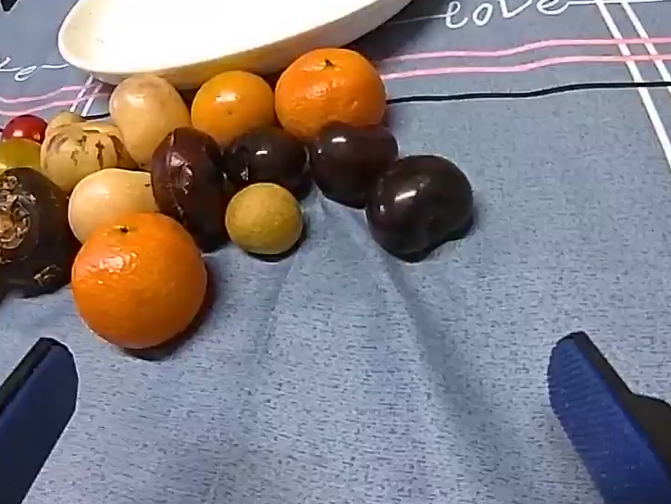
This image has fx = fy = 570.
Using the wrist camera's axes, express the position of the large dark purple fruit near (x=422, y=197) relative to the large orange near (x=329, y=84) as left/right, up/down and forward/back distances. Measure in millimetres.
28 mm to the right, 42 mm down, 41 mm back

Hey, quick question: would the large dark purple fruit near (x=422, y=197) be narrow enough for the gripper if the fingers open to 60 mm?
yes

